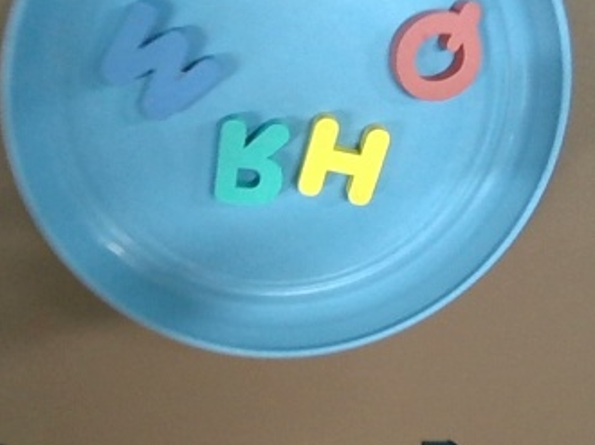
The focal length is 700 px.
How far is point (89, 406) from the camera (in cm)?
31.7
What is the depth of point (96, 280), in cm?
26.4
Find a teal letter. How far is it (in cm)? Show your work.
Pixel: (246, 155)
Edges: (248, 203), (254, 132)
Apparent span = sqrt((254 - 248)**2 + (203 - 132)**2) = 71 px
True span ~ 2.9 cm
Depth = focal length * true span / apparent span = 700 * 2.9 / 71 = 28.6 cm
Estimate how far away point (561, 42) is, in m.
0.236
